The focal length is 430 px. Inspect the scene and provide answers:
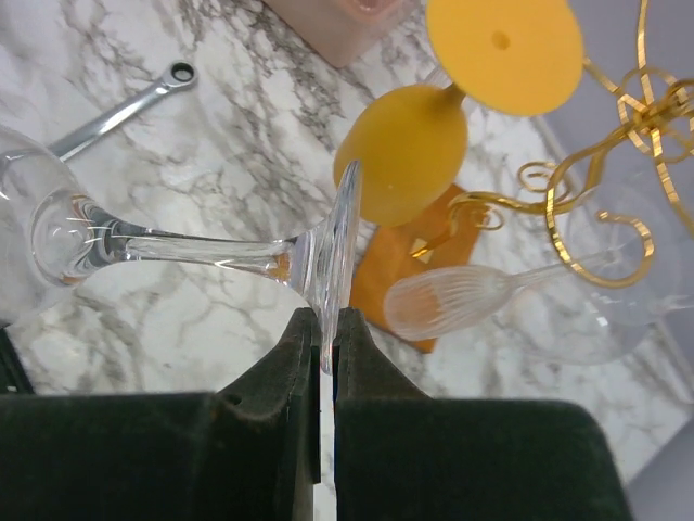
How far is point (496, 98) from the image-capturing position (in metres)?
0.172

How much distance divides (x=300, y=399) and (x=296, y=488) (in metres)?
0.014

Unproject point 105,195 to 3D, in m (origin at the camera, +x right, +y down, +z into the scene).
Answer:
(-0.253, -0.069, 0.438)

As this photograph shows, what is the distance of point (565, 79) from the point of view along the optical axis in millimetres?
180

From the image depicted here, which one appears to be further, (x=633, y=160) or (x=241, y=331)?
(x=633, y=160)

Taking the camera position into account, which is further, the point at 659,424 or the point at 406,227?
the point at 659,424

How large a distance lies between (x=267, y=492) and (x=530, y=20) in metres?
0.206

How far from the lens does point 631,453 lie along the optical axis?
0.562 m

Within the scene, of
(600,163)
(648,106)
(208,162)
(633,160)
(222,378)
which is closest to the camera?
(648,106)

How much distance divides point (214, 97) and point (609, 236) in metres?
0.454

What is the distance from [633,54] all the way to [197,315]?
0.601 m

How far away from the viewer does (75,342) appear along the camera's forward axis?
1.315 ft

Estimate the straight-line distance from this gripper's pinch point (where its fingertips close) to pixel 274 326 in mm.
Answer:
324

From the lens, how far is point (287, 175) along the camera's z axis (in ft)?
1.653

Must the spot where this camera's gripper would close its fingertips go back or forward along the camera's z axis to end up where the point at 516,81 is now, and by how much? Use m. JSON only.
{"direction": "forward", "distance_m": 0.026}

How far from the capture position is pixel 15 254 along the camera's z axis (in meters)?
0.125

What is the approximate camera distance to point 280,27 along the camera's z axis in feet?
1.791

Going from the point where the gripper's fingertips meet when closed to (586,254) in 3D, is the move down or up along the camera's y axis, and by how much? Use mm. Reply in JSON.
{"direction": "up", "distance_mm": 23}

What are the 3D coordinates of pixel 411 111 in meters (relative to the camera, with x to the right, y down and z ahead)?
(0.035, -0.086, 0.241)

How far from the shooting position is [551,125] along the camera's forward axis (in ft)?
2.129

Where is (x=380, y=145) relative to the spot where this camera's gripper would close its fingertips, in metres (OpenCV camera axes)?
(0.024, -0.091, 0.110)

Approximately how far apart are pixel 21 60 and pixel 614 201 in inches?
22.04

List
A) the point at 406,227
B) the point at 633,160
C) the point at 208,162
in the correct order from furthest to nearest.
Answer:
the point at 633,160 → the point at 406,227 → the point at 208,162

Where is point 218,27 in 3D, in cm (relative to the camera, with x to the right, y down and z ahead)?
(-16.2, -28.9, 52.0)

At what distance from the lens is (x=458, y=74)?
0.554 feet

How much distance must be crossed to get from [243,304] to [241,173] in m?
0.151

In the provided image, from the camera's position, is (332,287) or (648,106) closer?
(332,287)
